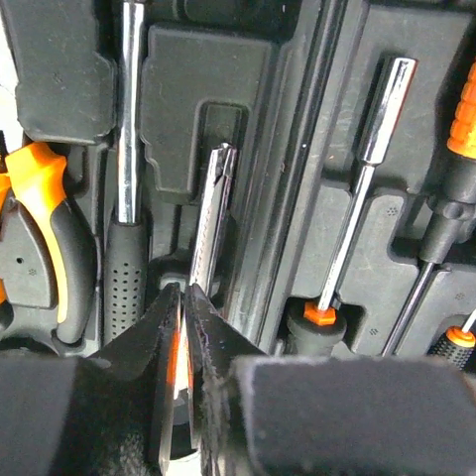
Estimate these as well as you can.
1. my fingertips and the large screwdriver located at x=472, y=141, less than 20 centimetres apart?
Yes
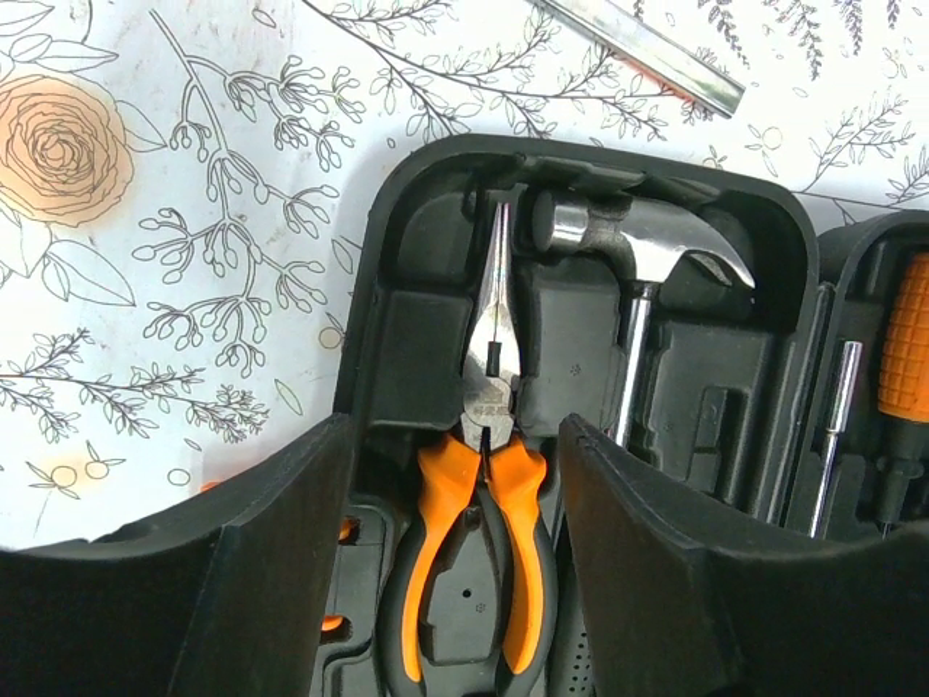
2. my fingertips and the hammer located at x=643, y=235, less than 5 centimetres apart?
No
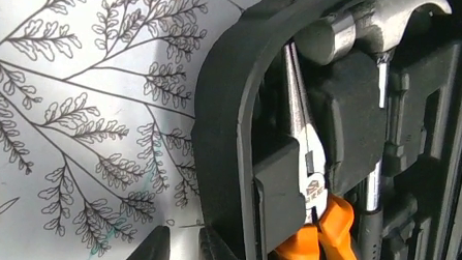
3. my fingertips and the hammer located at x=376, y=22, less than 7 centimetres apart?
No
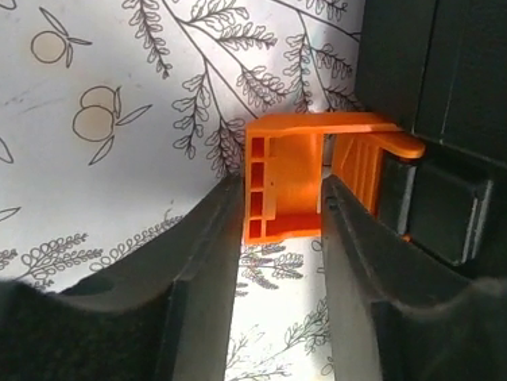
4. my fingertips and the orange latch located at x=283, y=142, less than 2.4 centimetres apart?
Yes
